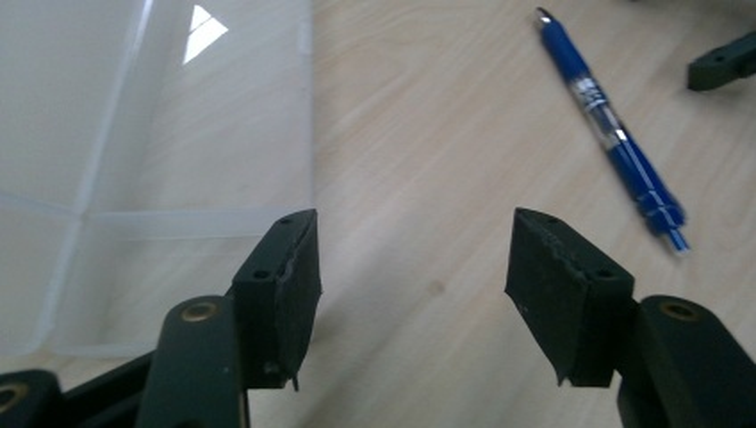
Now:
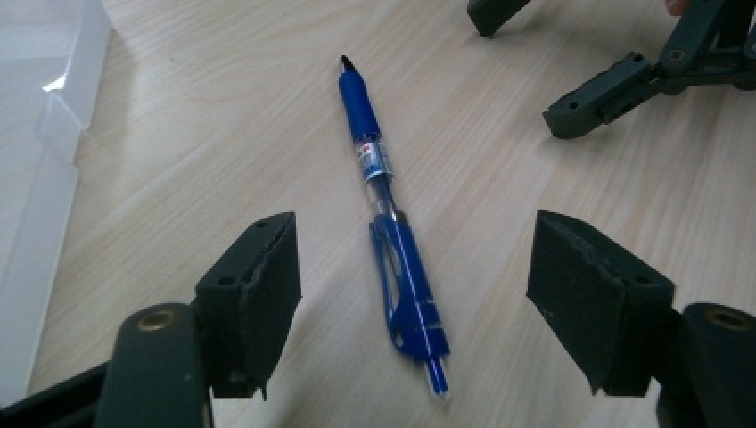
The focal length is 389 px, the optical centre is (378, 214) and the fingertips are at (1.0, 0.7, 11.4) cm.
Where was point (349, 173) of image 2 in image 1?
[517, 113]
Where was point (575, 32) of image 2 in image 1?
[715, 2]
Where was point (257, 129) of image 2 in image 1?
[439, 69]
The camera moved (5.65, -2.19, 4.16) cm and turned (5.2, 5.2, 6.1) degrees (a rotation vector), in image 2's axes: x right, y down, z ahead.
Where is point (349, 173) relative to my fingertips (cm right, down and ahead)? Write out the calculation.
In image 1: (517, 113)
Lens distortion: small
Without the rotation = (517, 113) rotated by (-5.2, -5.2, -6.1) degrees = (467, 140)
Disparity in x = 467 - 349 = 118 px
Pixels from centre = 467 - 378 = 89 px
Depth = (focal length × move right - pixels from centre × move ahead) / disparity = (389 × 5.65 - 89 × 4.16) / 118 = (2197.85 - 370.24) / 118 = 1827.61 / 118 = 15.5 cm
Right of the camera = (x - centre x) × depth / focal length = (349 - 378) × 15.5 / 389 = -1.2 cm
Down from the camera = (y - centre y) × depth / focal length = (173 - 214) × 15.5 / 389 = -1.6 cm
From the fingertips = (right, down, depth) - fingertips = (-1.2, -1.6, 15.5) - (1.0, 0.7, 11.4) = (-2.2, -2.3, 4.1) cm
Would the fingertips close on that exact spot? no
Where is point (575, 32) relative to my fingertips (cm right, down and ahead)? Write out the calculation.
In image 1: (715, 2)
Lens distortion: small
Without the rotation = (715, 2) rotated by (-5.2, -5.2, -6.1) degrees = (625, 29)
Disparity in x = 625 - 575 = 50 px
Pixels from centre = 625 - 378 = 247 px
Depth = (focal length × move right - pixels from centre × move ahead) / disparity = (389 × 5.65 - 247 × 4.16) / 50 = (2197.85 - 1027.52) / 50 = 1170.33 / 50 = 23.4 cm
Right of the camera ≈ 12.0 cm
Down from the camera ≈ -11.1 cm
From the fingertips = (right, down, depth) - fingertips = (12.0, -11.1, 23.4) - (1.0, 0.7, 11.4) = (11.0, -11.8, 12.0) cm
Would the fingertips close on that exact spot? no
